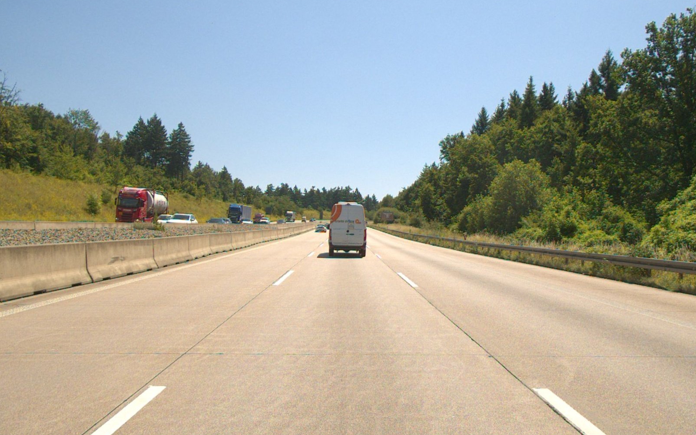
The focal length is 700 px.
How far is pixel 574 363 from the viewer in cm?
804

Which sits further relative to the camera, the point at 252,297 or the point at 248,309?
the point at 252,297

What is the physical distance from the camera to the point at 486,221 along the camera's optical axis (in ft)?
217

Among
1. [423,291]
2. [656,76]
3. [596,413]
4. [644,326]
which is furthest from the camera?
[656,76]

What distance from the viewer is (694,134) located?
53.3 m

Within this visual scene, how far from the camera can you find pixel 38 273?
15.8 meters

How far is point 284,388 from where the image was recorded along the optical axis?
6.72 m

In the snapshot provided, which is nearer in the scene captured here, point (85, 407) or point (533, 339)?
point (85, 407)

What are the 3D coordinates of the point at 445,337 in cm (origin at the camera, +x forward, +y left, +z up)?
(984, -138, -161)

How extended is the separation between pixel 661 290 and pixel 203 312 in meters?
11.9

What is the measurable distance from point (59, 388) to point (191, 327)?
3977 mm

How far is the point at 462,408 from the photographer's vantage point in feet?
19.4

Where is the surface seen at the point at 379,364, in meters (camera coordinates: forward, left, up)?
(7.80, -0.35, -1.57)

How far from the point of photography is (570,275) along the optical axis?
2338 centimetres

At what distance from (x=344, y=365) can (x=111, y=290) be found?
403 inches

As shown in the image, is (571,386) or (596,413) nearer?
(596,413)

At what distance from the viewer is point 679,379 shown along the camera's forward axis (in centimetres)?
717

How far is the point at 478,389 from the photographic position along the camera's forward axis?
6.67m

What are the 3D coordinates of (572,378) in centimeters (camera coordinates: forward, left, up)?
(714, -231, -158)

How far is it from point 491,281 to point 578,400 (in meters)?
14.2

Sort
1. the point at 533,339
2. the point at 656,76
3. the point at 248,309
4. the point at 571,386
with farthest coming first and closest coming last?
the point at 656,76 > the point at 248,309 > the point at 533,339 > the point at 571,386

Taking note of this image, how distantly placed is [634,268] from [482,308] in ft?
35.0

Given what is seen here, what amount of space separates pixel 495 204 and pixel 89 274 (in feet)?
167
